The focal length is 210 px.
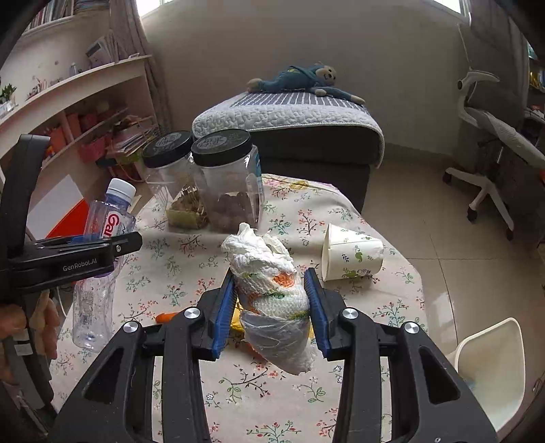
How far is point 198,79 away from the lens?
37.91 inches

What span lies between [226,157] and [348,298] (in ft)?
0.835

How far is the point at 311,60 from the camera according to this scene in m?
0.821

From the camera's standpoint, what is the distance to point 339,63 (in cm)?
80.5

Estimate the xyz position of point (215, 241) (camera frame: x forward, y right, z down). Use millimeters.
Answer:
(342, -95, 30)

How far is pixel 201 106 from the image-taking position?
1.089m

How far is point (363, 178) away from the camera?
1.903ft

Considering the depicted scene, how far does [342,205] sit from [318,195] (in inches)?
2.03

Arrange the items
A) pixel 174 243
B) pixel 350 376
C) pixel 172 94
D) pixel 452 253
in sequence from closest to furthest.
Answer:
pixel 350 376 → pixel 174 243 → pixel 452 253 → pixel 172 94

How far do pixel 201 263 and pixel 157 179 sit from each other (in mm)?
156

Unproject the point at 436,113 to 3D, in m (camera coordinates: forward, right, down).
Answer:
(0.817, 0.953, -0.637)

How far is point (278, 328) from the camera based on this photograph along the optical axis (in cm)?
9.2

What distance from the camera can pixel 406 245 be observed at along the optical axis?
0.633 meters

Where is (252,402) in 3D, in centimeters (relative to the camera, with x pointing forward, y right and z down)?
(17.5, -2.3, 20.6)

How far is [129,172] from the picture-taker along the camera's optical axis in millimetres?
1053

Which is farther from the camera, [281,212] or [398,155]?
[398,155]

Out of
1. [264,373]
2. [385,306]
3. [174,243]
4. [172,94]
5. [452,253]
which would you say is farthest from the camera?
[172,94]

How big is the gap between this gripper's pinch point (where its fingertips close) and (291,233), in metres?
0.232

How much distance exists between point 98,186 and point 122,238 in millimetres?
1396

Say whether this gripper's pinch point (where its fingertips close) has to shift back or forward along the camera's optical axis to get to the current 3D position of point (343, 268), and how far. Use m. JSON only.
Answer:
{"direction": "forward", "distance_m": 0.133}

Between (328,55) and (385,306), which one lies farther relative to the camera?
(328,55)

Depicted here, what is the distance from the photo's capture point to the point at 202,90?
3.334 ft

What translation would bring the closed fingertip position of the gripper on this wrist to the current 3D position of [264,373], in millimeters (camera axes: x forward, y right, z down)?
(72, -11, 141)

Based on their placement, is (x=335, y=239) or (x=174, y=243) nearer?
(x=335, y=239)

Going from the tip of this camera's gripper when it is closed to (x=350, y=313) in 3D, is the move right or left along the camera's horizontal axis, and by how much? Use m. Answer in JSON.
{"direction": "right", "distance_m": 0.030}

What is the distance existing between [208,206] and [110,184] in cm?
18.3

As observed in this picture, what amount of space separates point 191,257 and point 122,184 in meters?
0.196
